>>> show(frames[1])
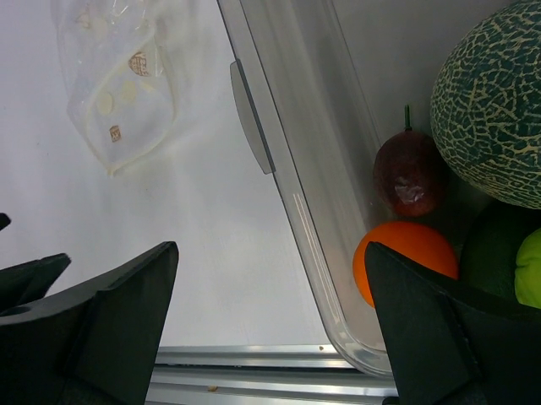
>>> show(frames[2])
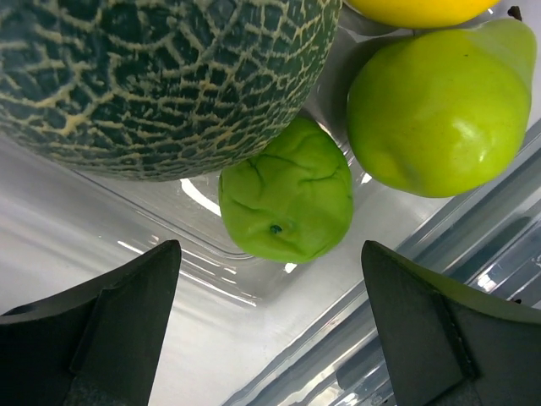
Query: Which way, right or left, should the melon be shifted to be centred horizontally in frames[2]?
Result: Right.
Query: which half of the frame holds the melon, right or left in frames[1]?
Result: Right.
